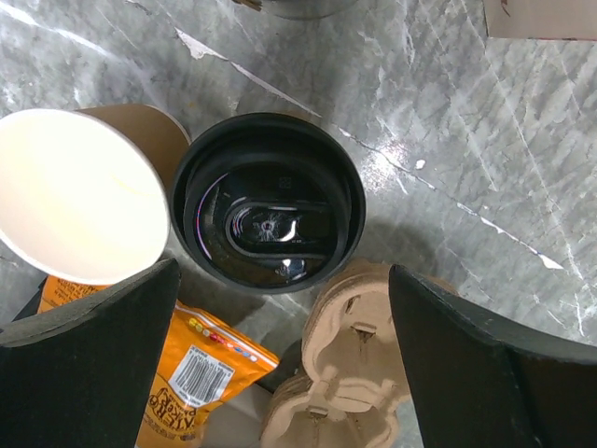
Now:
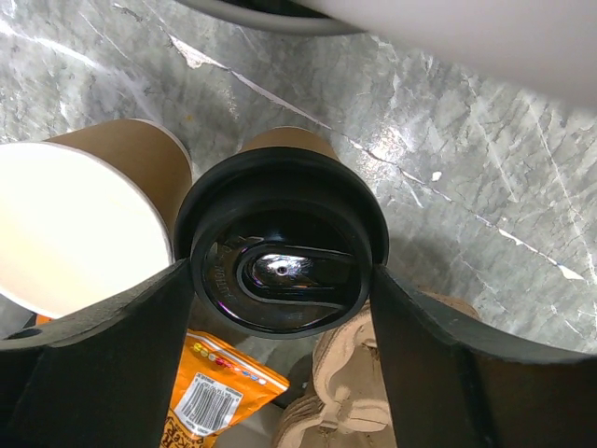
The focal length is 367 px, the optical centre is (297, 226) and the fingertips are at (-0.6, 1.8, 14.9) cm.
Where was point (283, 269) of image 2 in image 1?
[268, 225]
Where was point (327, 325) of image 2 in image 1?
[310, 279]
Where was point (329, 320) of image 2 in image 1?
[312, 273]
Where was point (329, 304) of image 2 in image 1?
[311, 255]
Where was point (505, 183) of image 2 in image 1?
[485, 172]
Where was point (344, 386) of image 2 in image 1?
[332, 366]
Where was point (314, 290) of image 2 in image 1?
[298, 244]
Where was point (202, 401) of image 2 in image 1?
[196, 373]
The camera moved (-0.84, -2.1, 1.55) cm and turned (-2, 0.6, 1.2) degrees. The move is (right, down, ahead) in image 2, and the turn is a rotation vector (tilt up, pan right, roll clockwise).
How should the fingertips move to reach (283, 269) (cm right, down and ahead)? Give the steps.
Match in image 1: (268, 225)
Lens distortion: small
With the camera's turn undone = (268, 225) rotated by (2, -0.6, -1.2) degrees = (264, 213)
Parallax in y = 213 − 269 = -56 px
Pixels from centre = 213 − 226 = -13 px
Depth = (focal length × move down − pixels from centre × move ahead) / parallax = (367 × (-2.1) − (-13) × 1.55) / (-56) = (-770.7 − (-20.15)) / (-56) = -750.55 / (-56) = 13.4 cm
Right of the camera = (x − centre x) × depth / focal length = (283 − 297) × 13.4 / 367 = -0.5 cm
Down from the camera = (y − centre y) × depth / focal length = (269 − 226) × 13.4 / 367 = 1.6 cm
From the fingertips = (right, down, depth) − fingertips = (-0.5, 1.6, 13.4) − (-0.6, 1.8, 14.9) = (0.1, -0.2, -1.5) cm
Between the fingers? maybe
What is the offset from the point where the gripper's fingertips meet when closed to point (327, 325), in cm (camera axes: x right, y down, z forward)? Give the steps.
Match in image 1: (310, 279)
Lens distortion: small
With the camera's turn undone = (310, 279) rotated by (2, -0.6, -1.2) degrees = (307, 266)
Parallax in y = 266 − 325 = -59 px
Pixels from centre = 266 − 226 = 40 px
Depth = (focal length × move down − pixels from centre × move ahead) / parallax = (367 × (-2.1) − 40 × 1.55) / (-59) = (-770.7 − 62) / (-59) = -832.7 / (-59) = 14.1 cm
Right of the camera = (x − centre x) × depth / focal length = (327 − 297) × 14.1 / 367 = 1.2 cm
Down from the camera = (y − centre y) × depth / focal length = (325 − 226) × 14.1 / 367 = 3.8 cm
From the fingertips = (right, down, depth) − fingertips = (1.2, 3.8, 14.1) − (-0.6, 1.8, 14.9) = (1.8, 2.0, -0.8) cm
Between the fingers? yes
